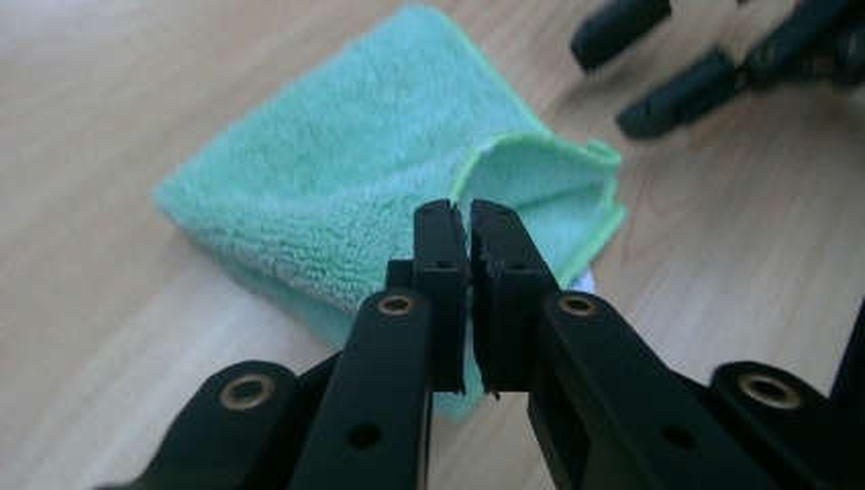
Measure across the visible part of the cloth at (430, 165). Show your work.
Physical size ≈ 12.2 cm
Opposite edges: (305, 323), (501, 76)
Size in pixels = sqrt((501 - 305)^2 + (323 - 76)^2) = 315 px
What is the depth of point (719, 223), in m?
0.201
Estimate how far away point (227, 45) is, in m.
0.186
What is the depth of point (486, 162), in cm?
14.7
